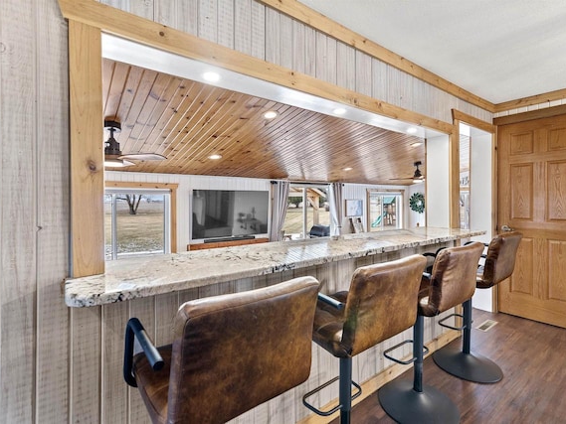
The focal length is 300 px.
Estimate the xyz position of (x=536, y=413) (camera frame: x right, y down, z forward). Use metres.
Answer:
(1.51, 1.20, 1.72)

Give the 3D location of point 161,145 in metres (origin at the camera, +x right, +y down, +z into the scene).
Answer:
(-1.40, -0.77, 3.47)

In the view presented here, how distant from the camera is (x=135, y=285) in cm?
87

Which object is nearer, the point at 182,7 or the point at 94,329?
the point at 94,329

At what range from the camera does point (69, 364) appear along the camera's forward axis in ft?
3.20

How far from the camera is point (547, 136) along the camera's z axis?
9.52 ft

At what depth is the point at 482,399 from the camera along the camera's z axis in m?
1.85

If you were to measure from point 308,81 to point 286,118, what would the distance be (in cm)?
104

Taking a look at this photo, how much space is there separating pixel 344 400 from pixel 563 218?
9.86ft

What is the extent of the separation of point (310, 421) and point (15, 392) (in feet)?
4.41

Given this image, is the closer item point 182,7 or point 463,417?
point 182,7

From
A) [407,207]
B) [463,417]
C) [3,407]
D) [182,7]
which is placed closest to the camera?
[3,407]

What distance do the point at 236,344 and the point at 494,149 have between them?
142 inches

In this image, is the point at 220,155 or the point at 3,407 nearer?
the point at 3,407

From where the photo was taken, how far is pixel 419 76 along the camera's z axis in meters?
2.28

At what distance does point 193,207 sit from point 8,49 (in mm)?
5021

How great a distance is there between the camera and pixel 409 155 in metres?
4.59

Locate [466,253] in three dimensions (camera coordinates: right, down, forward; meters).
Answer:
(1.01, 0.23, 1.61)

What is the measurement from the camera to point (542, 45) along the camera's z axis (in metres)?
1.97

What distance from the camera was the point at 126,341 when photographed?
3.17 ft

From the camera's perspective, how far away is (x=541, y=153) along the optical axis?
294 cm

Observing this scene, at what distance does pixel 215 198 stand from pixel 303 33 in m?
4.70

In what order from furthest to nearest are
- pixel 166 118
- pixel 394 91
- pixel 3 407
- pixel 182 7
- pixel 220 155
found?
pixel 220 155 → pixel 166 118 → pixel 394 91 → pixel 182 7 → pixel 3 407
